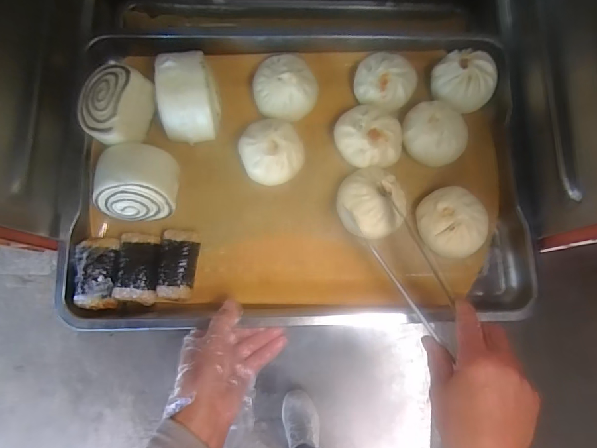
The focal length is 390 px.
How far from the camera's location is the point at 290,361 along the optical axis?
1147mm

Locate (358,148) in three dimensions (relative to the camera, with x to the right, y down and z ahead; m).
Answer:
(0.078, -0.098, 0.503)

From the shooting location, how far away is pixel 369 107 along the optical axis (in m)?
0.510

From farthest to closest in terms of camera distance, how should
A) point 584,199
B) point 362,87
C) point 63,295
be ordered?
point 362,87 > point 63,295 > point 584,199

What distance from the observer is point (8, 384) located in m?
1.037

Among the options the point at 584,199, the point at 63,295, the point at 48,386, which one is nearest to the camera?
the point at 584,199

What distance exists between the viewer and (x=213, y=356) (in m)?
0.395

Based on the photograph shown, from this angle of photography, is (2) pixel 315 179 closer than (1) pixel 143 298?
No

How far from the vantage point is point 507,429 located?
0.316m

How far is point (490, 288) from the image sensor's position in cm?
50.1

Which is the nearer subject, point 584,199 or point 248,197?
point 584,199

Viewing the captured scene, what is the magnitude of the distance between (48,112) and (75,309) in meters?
0.222

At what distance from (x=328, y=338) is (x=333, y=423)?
242mm

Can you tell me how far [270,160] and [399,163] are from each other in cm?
18.0

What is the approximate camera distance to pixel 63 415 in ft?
3.447

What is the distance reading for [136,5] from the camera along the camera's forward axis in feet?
1.603

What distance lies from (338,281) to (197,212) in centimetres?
20.6

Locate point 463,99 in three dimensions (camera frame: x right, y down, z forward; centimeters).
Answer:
(22.0, -16.6, 51.2)

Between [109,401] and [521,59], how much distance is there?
1224 millimetres

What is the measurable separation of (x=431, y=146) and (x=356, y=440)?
973 millimetres

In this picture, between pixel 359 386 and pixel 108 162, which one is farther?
pixel 359 386

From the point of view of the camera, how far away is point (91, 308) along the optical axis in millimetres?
460

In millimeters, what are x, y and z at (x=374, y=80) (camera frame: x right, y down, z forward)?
(101, -189, 508)
